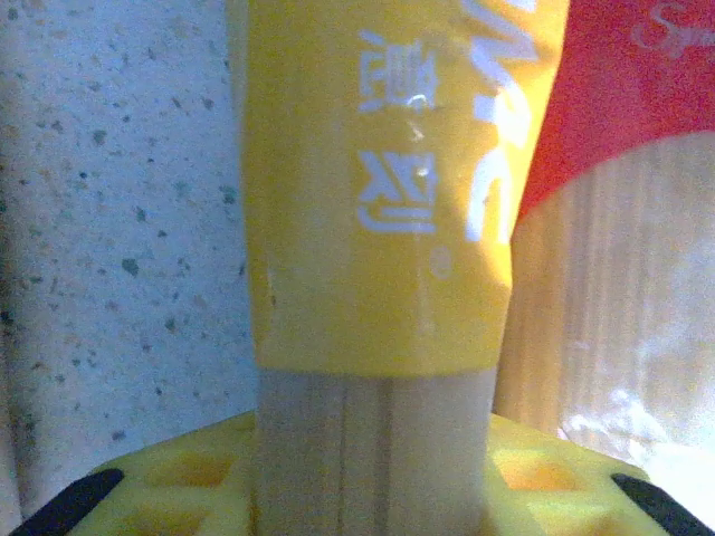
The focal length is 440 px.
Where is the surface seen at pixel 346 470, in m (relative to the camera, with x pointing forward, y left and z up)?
(0.052, 0.001, -0.024)

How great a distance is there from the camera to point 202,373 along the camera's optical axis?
0.339ft

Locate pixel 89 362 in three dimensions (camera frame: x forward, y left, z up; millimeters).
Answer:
(98, 61, -22)

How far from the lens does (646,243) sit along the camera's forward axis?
3.71 inches

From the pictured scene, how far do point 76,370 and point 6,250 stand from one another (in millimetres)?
30

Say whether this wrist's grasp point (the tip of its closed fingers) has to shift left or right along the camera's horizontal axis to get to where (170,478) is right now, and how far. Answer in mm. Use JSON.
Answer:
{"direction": "left", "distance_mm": 28}

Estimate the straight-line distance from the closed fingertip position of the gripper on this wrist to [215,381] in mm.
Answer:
38

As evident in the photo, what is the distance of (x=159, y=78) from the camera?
3.72 inches

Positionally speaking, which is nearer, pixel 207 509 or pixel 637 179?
pixel 207 509

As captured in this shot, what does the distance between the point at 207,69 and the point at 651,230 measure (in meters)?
0.104

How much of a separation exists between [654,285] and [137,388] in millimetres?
119

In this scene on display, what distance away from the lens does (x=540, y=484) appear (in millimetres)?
62

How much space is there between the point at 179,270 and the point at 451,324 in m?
0.071

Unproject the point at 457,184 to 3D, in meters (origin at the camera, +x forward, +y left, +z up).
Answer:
(0.053, -0.012, 0.010)

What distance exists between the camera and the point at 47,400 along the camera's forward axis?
0.317 feet

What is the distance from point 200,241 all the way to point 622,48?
100 millimetres

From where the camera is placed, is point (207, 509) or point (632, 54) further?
point (632, 54)

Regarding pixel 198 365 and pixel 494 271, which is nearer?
pixel 494 271

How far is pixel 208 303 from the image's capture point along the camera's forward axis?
10.2cm

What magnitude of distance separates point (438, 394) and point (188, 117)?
81 mm

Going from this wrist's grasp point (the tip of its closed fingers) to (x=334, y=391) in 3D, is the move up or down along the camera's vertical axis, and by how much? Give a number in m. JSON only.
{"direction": "up", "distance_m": 0.020}

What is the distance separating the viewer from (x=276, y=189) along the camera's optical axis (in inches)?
2.10

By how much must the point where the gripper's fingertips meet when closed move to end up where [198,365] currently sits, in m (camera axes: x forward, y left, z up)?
(0.010, 0.039, 0.011)

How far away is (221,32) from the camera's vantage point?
96mm

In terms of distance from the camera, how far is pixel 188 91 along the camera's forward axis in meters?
0.096
